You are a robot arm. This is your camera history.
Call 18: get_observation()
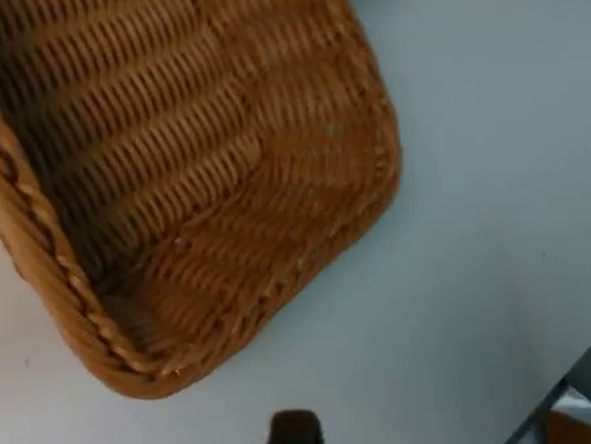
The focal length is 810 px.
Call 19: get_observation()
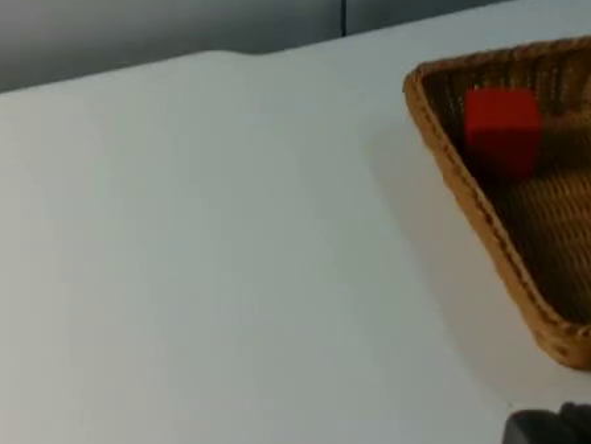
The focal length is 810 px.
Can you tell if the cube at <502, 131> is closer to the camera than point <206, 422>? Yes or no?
No
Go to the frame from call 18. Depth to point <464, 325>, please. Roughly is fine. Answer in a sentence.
Point <464, 325> sits about 49 cm away.
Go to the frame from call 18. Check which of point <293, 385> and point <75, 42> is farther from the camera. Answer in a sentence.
The farther one is point <293, 385>.
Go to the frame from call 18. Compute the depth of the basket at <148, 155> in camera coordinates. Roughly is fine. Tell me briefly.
Depth: 34 cm.
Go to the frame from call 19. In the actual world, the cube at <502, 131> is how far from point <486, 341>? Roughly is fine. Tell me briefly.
16 cm
